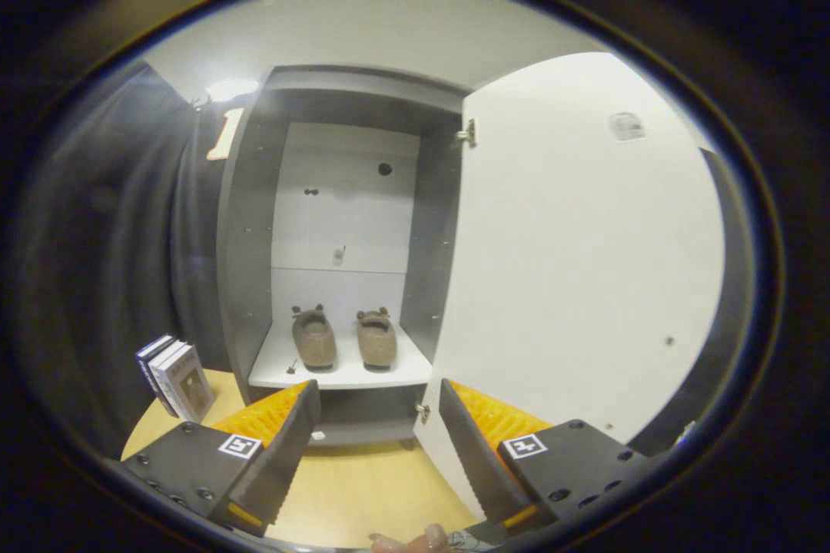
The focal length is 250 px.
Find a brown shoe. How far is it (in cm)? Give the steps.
Position in the image: (373, 352)
Opposite edges: (358, 342), (395, 336)
Apparent size = sqrt((395 - 358)**2 + (342 - 336)**2) = 37 px
True size ~ 7.0 cm
Distance from the camera = focal length * true size / apparent size = 250 * 7.0 / 37 = 47.3 cm
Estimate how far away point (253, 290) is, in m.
0.429
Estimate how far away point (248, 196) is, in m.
0.351
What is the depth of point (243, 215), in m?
0.338
